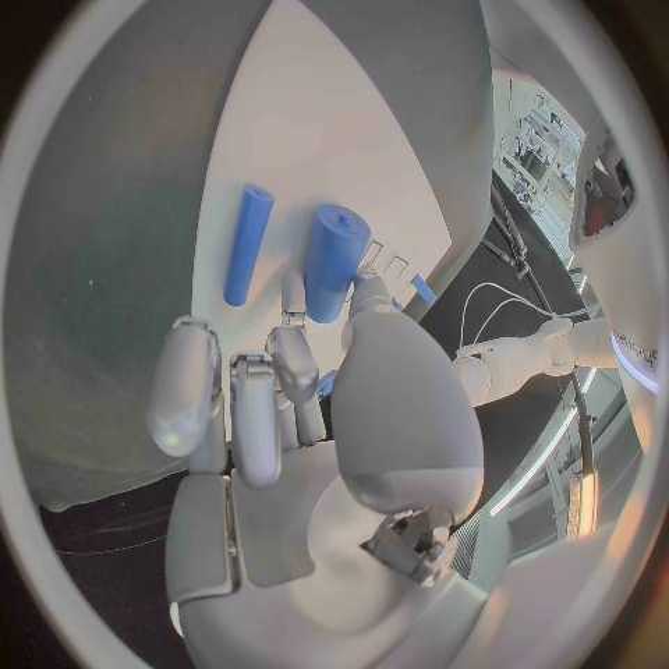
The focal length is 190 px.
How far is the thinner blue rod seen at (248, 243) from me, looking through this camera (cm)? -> It's 7.6 cm away.
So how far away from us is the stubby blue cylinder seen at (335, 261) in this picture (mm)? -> Its depth is about 102 mm.
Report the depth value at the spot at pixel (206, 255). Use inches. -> About 3.1 in from the camera.
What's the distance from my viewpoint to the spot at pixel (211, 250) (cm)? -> Close to 7.9 cm.
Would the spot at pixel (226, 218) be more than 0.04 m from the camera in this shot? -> yes
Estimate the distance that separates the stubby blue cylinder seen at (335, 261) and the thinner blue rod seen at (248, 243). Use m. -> Best guess: 0.047 m.
